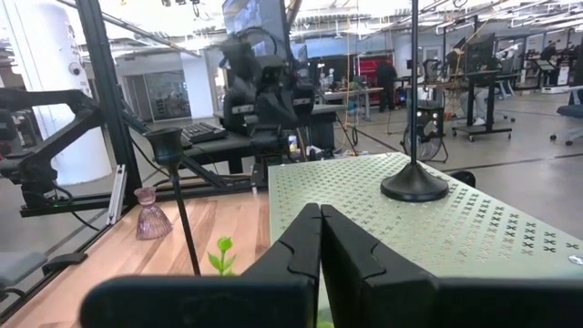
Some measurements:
1. Where would you grab the black holder at <162, 138>, its right or left side, to pull it out toward the nearest side edge of the image? Return JSON.
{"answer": "left"}
2. Someone sees this photo directly on a screen. Which half, right or left, should they look at to find the black stem at <175, 178>? Return JSON.
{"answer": "left"}
